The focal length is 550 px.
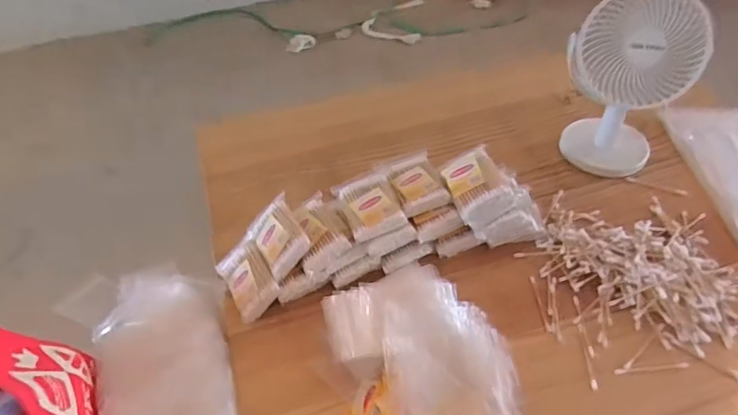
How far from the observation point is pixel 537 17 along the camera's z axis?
2.065 m

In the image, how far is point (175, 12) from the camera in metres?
2.043

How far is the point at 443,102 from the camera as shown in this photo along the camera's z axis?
34.76 inches

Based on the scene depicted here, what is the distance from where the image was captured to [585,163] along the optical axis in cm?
75.1

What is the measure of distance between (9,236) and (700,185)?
0.916m

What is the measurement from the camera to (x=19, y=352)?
1.564 feet

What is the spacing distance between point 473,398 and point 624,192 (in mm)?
364

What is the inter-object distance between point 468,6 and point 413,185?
5.867 ft

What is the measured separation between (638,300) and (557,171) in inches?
9.09

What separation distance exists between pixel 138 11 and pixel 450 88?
1555mm

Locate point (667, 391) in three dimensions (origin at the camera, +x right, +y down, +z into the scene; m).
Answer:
(0.278, 0.171, 0.516)

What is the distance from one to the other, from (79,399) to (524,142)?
2.084 ft

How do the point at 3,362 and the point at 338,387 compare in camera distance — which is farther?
the point at 338,387

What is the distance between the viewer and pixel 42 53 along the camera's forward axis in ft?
6.371

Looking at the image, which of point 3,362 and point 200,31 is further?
point 200,31

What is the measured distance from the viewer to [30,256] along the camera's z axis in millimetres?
725

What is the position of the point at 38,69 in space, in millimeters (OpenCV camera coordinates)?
(-1116, -468, 1875)

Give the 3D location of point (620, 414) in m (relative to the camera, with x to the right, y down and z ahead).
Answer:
(0.232, 0.191, 0.511)

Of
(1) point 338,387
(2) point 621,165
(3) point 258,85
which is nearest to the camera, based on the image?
(1) point 338,387

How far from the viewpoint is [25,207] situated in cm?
80.5

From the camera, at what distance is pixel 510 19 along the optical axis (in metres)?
2.078

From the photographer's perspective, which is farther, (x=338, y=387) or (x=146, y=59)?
(x=146, y=59)

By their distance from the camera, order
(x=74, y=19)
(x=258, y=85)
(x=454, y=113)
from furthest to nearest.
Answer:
(x=74, y=19) → (x=258, y=85) → (x=454, y=113)
